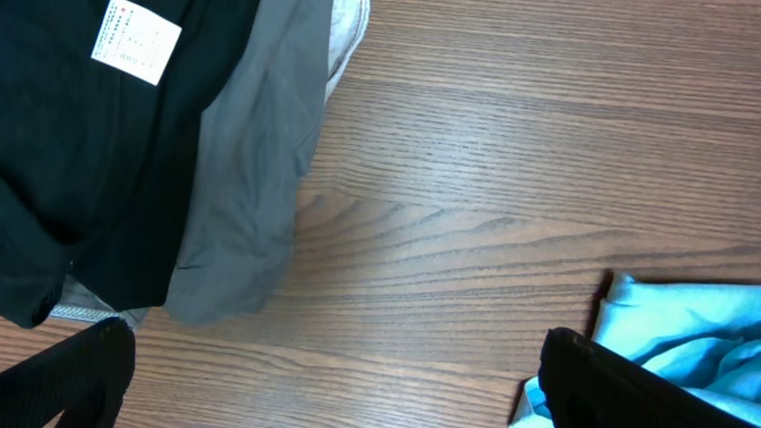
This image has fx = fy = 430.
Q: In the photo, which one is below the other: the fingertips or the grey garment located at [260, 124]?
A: The fingertips.
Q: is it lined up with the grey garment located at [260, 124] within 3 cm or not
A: No.
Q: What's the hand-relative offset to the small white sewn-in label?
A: Left by 8.1 cm, up by 5.3 cm and forward by 11.1 cm.
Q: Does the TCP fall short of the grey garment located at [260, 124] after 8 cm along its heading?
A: Yes.
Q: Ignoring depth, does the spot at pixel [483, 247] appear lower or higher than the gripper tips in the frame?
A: Higher.
